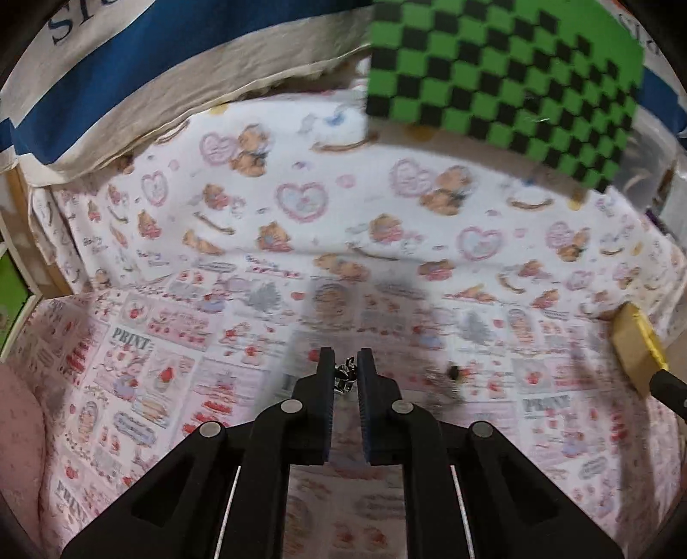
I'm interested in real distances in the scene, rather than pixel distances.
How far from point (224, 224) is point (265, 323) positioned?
0.284 ft

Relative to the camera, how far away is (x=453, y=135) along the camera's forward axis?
4.92 inches

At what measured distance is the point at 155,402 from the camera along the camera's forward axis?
0.134 m

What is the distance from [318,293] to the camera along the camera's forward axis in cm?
21.1

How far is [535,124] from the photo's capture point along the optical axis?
0.297 feet

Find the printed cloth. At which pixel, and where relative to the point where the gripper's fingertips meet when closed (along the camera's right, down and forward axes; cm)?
(171, 357), offset (-12.5, 1.6, 2.9)

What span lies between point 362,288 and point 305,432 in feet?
0.512

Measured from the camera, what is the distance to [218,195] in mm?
174

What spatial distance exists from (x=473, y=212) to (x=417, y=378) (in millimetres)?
117

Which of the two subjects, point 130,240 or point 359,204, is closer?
point 359,204

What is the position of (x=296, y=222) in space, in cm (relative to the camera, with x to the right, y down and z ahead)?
(-3.2, -4.6, 18.3)

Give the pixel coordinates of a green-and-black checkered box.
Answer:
(502,72)

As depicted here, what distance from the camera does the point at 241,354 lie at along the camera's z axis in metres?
0.165

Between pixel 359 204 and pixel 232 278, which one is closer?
pixel 359 204

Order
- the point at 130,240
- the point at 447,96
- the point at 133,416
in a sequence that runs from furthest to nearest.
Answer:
the point at 130,240
the point at 133,416
the point at 447,96

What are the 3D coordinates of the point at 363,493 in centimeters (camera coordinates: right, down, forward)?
(1.2, 10.9, 10.9)

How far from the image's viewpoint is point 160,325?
0.586 ft

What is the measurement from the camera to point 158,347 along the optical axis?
6.47 inches

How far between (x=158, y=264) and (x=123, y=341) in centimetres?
9.6
